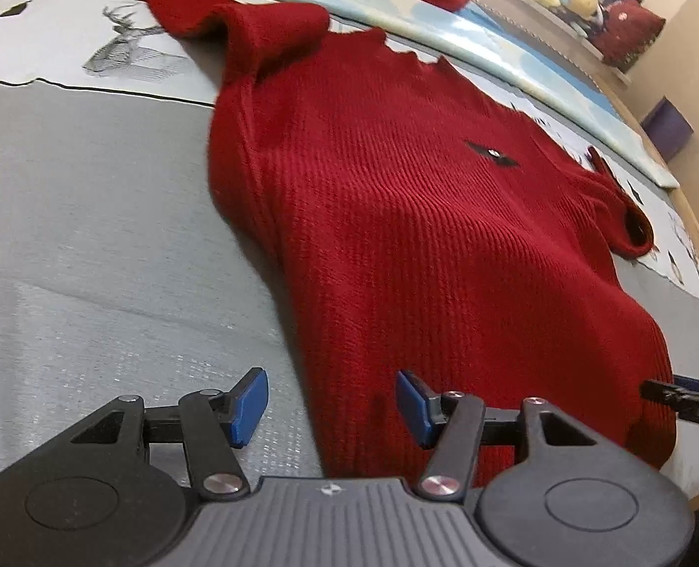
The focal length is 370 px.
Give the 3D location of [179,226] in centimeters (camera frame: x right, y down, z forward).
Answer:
(-10.3, -3.5, 21.1)

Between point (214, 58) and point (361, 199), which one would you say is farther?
point (214, 58)

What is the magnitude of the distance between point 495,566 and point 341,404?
0.377ft

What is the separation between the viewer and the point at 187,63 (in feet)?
1.005

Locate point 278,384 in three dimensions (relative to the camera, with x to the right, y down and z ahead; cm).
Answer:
(-3.6, 5.2, 18.6)

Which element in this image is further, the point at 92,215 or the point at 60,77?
the point at 60,77

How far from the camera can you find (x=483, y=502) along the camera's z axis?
0.181 ft

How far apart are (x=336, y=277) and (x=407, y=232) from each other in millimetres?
42

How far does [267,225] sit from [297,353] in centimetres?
7.1

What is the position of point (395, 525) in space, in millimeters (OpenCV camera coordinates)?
(8, 38, 51)

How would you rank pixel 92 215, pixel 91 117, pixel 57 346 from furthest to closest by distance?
pixel 91 117, pixel 92 215, pixel 57 346

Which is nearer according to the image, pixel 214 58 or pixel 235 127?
pixel 235 127

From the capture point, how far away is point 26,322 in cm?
13.6

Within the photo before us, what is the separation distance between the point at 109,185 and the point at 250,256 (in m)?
0.107

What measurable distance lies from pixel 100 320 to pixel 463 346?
0.179 m

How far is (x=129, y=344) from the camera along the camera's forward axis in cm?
16.1

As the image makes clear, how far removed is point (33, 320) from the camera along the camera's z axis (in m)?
0.139

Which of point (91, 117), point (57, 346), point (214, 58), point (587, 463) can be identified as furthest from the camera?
point (214, 58)

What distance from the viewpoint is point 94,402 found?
0.137m

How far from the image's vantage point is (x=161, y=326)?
0.175m

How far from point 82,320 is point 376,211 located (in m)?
0.162

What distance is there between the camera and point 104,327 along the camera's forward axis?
158 mm

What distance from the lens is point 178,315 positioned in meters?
0.183
